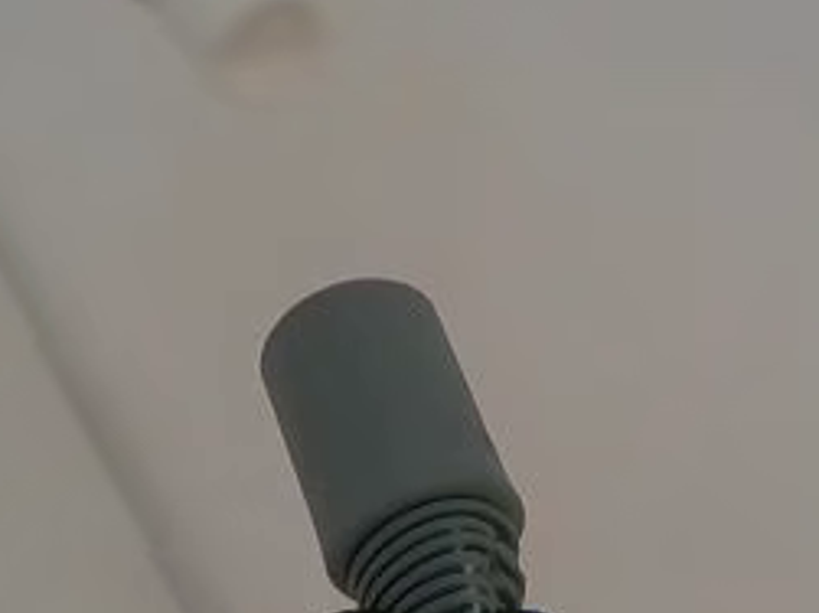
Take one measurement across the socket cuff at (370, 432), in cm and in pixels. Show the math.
Actual size ≈ 2.6 cm
Edge pixels: (293, 460), (471, 397)
Size in the image = √((471 − 293)² + (460 − 397)²) = 189 px
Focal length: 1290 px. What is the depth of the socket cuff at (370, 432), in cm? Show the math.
Depth = focal length × actual size / size in the image = 1290 × 2.6 / 189 = 17.7 cm
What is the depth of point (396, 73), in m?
0.50
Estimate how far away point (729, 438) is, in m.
0.43
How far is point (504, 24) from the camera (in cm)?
49.7
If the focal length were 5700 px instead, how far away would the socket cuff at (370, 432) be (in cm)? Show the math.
Depth = focal length × actual size / size in the image = 5700 × 2.6 / 189 = 78.4 cm
